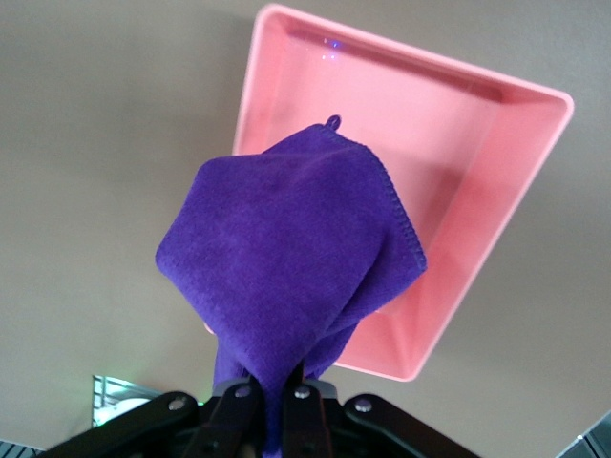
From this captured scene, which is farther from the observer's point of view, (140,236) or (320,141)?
(140,236)

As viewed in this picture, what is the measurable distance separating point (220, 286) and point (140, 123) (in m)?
0.33

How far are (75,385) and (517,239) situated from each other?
0.72 m

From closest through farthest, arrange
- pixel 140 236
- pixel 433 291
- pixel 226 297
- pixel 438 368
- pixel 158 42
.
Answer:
1. pixel 226 297
2. pixel 158 42
3. pixel 433 291
4. pixel 140 236
5. pixel 438 368

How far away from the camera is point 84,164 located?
428 millimetres

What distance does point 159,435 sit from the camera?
0.10 m

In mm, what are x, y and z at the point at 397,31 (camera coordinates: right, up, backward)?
(84, 185, -341)

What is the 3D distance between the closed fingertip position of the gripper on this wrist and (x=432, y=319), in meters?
0.28

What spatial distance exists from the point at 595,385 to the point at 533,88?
0.48m

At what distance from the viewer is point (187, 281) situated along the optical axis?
14.7cm

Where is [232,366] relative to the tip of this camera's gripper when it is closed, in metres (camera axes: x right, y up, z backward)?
(-0.020, 0.005, 0.015)

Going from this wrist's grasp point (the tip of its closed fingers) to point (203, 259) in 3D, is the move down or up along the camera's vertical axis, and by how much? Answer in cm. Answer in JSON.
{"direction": "up", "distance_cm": 4.8}

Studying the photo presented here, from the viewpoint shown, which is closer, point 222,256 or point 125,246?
point 222,256

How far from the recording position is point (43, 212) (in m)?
0.47

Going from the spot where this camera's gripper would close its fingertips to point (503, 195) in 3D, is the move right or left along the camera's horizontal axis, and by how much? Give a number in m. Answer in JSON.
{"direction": "right", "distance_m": 0.184}

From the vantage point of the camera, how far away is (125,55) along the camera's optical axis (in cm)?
36.7

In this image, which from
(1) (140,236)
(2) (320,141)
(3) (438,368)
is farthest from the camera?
(3) (438,368)

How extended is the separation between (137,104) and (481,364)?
558 millimetres

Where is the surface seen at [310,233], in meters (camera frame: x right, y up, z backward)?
(0.001, -0.001, -0.147)

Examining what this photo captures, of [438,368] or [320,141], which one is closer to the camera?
[320,141]

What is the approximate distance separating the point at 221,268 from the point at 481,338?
1.545ft

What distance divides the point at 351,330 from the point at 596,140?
367mm

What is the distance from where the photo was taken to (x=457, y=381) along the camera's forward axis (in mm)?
546

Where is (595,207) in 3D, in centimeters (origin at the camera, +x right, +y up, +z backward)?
(31.8, 2.5, -40.5)

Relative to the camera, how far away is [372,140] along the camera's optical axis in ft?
1.27

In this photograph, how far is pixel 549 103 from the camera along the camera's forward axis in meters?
0.29

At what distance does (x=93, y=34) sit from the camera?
360mm
